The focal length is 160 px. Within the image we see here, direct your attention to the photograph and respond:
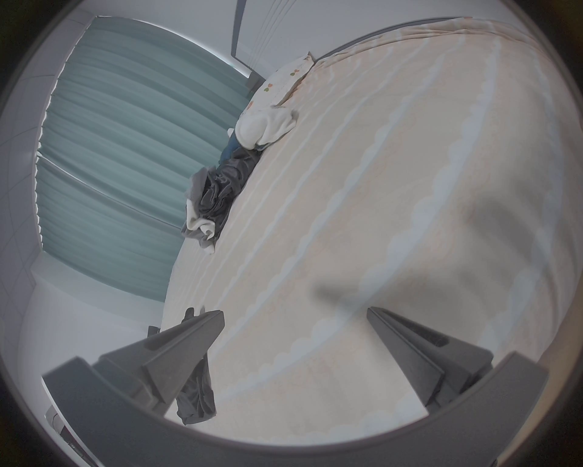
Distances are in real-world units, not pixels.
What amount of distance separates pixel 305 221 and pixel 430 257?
0.12m

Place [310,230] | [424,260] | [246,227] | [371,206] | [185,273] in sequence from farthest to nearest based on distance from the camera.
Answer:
[185,273]
[246,227]
[310,230]
[371,206]
[424,260]

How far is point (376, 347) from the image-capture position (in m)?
0.08

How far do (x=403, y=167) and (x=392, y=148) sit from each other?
1.04 inches

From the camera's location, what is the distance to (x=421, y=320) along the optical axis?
0.07m

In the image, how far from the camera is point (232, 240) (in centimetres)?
32.3

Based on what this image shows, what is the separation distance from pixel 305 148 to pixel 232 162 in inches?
9.58

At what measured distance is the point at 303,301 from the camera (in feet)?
0.45

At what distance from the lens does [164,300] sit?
211.7 centimetres

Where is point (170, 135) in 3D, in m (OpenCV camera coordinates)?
(-1.103, -0.899, 1.072)

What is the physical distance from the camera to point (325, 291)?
0.404ft

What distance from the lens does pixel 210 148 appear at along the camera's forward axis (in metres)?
1.30

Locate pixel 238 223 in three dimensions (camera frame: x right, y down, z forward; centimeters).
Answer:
(-11.3, -2.2, 33.2)

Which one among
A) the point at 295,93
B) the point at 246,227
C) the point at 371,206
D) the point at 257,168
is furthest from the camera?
the point at 295,93

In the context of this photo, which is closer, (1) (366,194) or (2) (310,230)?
(1) (366,194)

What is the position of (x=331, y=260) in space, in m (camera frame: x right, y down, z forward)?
(0.034, 0.022, 0.131)

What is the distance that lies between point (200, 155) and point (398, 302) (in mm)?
1732

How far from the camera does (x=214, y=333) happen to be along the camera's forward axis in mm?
76

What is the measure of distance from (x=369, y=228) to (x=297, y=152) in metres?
0.20

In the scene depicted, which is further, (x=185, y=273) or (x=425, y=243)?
(x=185, y=273)

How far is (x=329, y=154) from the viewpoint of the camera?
0.607 ft

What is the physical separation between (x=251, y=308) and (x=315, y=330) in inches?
4.04

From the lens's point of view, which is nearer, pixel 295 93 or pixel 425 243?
pixel 425 243
